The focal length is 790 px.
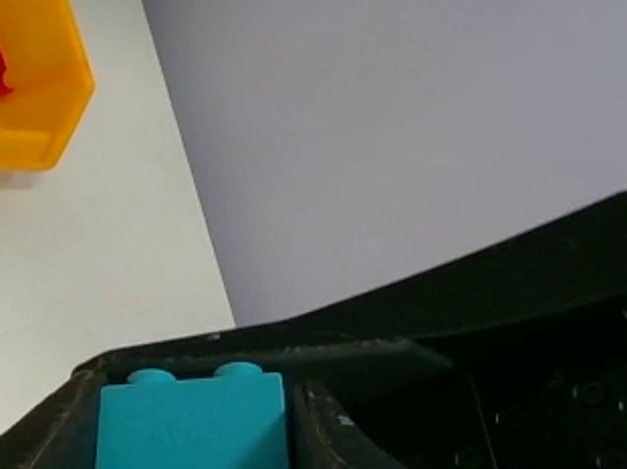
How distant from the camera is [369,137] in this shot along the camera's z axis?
2.514ft

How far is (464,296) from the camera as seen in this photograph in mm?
163

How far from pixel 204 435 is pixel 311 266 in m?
0.673

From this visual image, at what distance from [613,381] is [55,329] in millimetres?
424

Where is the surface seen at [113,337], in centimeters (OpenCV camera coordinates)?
(-15.1, 7.8, 58.0)

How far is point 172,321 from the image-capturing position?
665 millimetres

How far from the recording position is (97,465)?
0.122 metres

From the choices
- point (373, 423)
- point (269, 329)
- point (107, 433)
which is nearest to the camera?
point (107, 433)

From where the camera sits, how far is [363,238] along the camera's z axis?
0.779 meters

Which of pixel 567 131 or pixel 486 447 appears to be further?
pixel 567 131

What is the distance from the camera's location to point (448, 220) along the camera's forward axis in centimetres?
75.3

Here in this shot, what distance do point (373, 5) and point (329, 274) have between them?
0.256 metres

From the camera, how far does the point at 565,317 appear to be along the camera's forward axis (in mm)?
161

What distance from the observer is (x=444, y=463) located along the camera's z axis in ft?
0.571

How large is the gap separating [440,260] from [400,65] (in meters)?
0.184

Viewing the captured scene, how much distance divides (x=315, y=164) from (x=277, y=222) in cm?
7.1

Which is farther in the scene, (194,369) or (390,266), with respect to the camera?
(390,266)

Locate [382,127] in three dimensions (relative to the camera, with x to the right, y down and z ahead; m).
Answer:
(0.062, -0.099, 0.762)

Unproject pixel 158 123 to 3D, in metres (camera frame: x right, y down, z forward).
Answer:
(-0.145, -0.103, 0.734)

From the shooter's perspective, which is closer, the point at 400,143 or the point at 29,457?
the point at 29,457

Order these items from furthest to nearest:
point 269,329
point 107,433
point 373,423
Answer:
point 373,423 → point 269,329 → point 107,433

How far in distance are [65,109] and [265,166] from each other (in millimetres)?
319

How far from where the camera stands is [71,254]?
557 mm
